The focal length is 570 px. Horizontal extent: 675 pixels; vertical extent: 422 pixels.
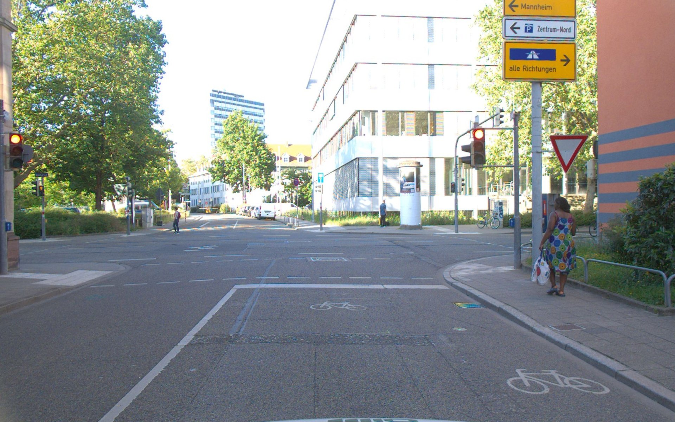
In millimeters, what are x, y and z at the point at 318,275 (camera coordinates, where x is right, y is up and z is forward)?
(-553, -1472, 12884)

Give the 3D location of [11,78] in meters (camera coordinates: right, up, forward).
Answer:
(-8.43, 3.13, 14.42)

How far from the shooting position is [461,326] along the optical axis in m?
7.66

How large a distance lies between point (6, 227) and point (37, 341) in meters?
7.69

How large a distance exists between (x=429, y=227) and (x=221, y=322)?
30162mm

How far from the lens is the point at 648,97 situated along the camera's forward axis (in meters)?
15.1

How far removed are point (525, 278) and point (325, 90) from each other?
65.1 m

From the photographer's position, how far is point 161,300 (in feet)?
32.6

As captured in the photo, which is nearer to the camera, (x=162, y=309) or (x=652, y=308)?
(x=652, y=308)

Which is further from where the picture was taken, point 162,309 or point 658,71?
point 658,71

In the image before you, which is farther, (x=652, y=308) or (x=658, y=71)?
(x=658, y=71)

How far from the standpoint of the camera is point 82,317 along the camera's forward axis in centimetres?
864

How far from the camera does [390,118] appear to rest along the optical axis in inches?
2064

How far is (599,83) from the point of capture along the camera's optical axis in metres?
17.2

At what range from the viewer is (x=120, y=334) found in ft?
23.9

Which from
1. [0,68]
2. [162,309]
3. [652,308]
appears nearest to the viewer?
[652,308]

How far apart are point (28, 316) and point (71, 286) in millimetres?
3260

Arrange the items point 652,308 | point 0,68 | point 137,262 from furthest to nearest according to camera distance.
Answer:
point 137,262, point 0,68, point 652,308

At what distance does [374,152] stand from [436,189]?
614cm

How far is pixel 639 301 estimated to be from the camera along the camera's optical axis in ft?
27.3

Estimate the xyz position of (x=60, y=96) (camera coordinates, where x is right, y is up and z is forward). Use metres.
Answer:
(-17.49, 6.55, 35.11)

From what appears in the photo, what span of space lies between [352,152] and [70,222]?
2362 centimetres

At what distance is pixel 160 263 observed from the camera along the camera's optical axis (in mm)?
16656
